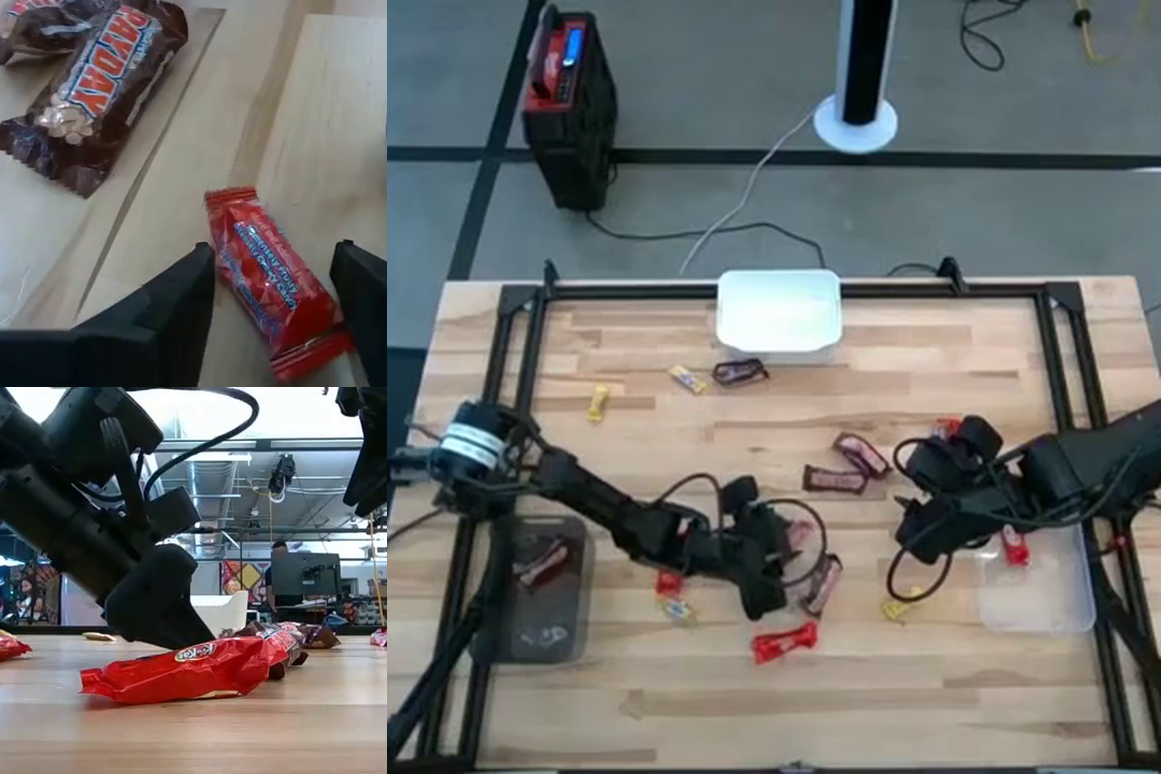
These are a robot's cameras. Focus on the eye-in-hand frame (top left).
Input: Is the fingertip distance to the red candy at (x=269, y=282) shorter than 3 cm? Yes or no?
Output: Yes
